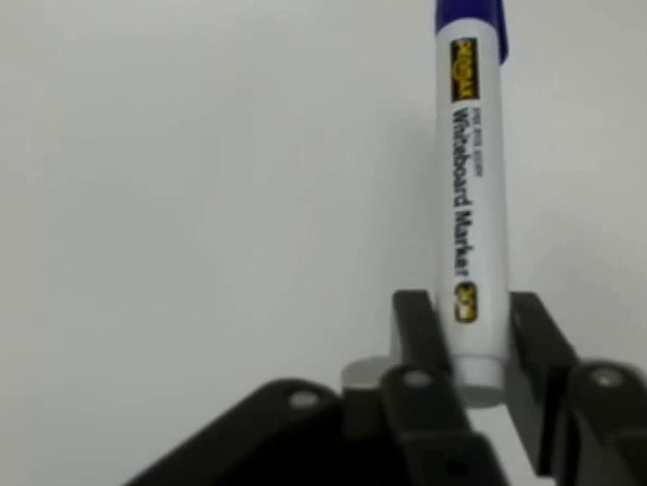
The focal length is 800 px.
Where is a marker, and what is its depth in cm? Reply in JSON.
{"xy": [470, 26], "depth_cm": 18.8}
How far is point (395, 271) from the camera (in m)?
0.305
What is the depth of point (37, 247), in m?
0.333
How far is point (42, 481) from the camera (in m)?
0.320
